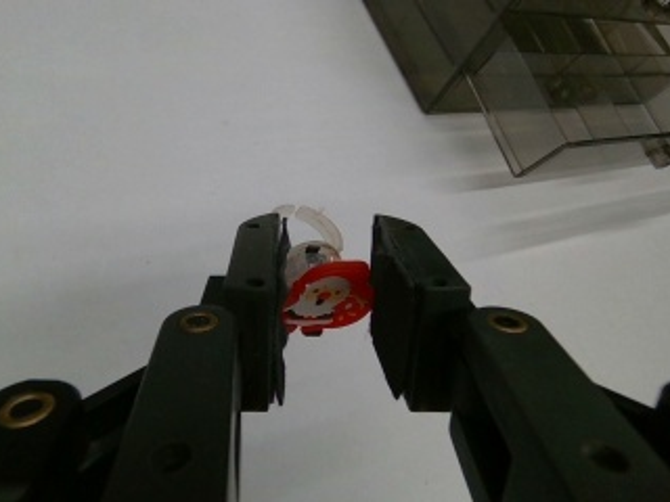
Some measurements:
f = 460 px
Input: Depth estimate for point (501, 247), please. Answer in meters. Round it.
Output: about 0.26 meters
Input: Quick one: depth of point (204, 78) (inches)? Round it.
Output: about 9 inches
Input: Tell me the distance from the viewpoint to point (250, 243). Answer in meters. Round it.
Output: about 0.10 meters
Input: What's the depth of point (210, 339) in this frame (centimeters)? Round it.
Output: about 7 centimeters
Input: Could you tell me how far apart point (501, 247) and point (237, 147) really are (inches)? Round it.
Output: about 6 inches
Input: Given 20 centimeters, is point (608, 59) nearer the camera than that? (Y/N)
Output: N
